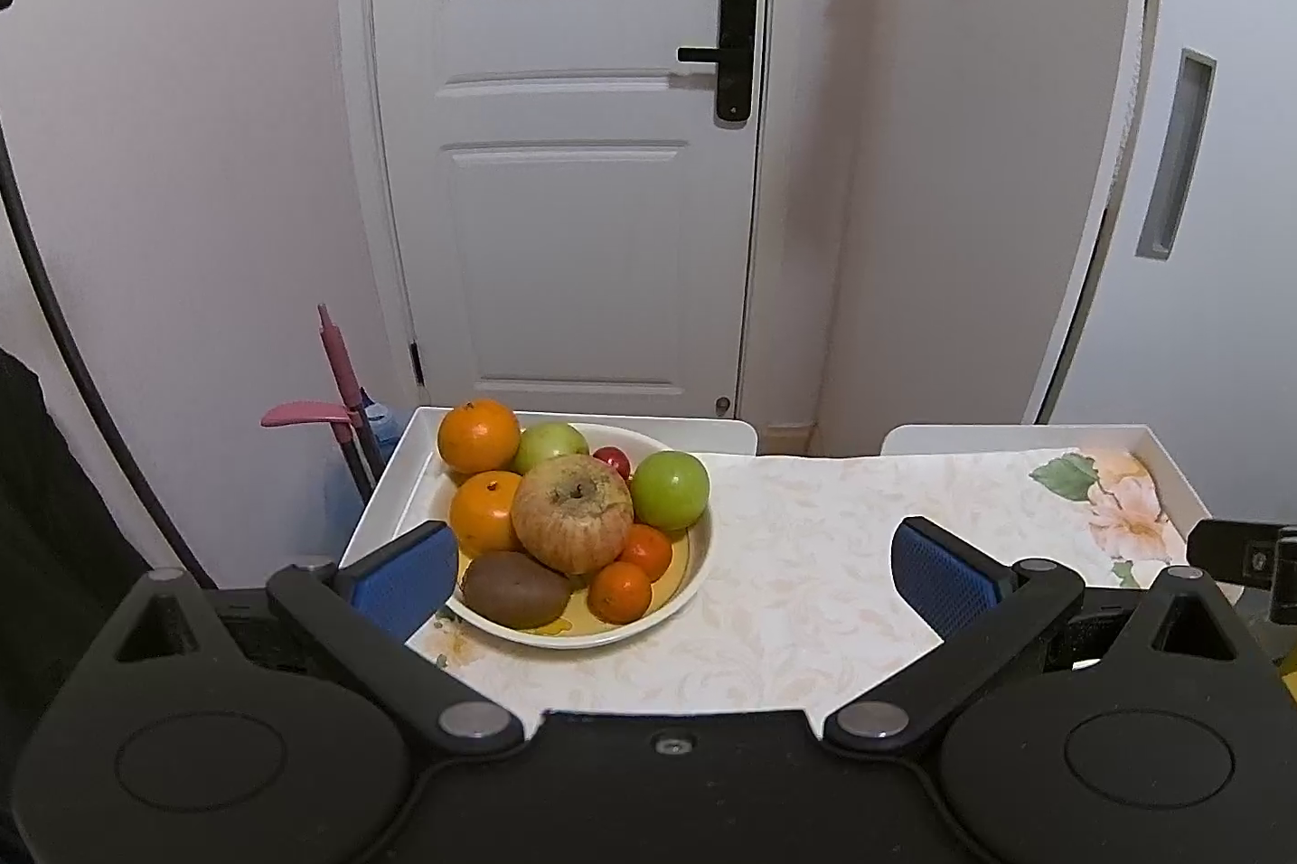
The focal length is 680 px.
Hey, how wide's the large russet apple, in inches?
2.8
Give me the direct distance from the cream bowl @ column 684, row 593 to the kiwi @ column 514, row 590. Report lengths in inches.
4.0
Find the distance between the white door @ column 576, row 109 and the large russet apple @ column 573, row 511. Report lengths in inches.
41.4
